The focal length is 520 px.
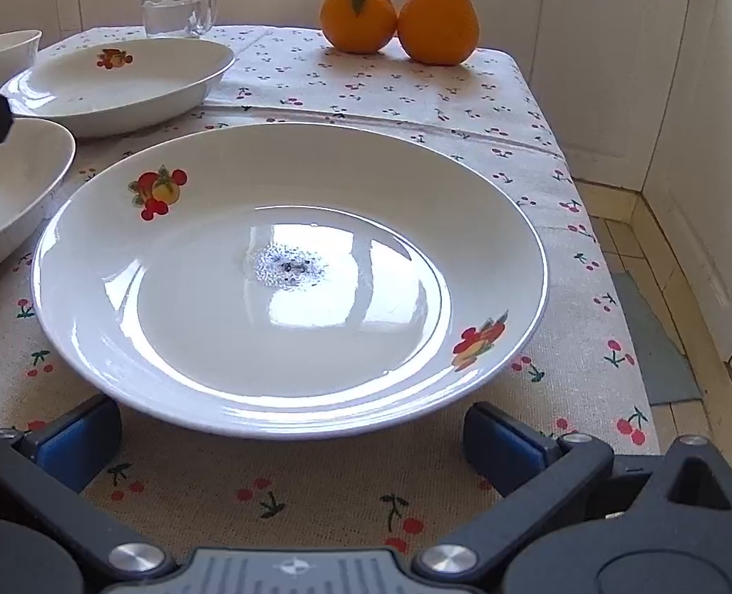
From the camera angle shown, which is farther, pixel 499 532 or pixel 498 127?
pixel 498 127

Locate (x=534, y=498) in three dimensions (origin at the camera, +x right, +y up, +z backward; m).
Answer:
(0.026, -0.030, -0.073)

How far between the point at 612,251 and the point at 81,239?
4.349 feet

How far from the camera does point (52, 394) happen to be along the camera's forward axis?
0.498 feet

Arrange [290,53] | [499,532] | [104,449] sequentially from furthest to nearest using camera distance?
[290,53] → [104,449] → [499,532]

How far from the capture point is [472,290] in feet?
0.64

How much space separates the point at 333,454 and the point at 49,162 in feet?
0.68

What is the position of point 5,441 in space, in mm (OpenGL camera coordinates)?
(-63, -27, -76)

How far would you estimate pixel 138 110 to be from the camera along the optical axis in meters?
0.28

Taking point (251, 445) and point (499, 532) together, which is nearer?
point (499, 532)

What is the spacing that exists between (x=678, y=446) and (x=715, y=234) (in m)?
1.08

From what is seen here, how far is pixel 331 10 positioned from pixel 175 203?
0.35 m

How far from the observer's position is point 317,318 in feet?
0.62

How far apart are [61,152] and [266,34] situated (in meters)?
0.39

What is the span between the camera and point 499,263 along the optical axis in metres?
0.20

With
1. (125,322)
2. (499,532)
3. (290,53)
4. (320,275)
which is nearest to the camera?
(499,532)

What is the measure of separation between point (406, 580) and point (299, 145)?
22.3 centimetres

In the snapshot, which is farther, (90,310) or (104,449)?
(90,310)

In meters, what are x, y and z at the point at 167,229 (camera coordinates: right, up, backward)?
(-0.086, 0.029, -0.219)

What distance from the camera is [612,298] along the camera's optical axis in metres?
0.22

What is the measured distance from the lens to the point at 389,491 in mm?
141

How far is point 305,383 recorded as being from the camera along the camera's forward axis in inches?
6.53

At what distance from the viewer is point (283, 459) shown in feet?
0.48
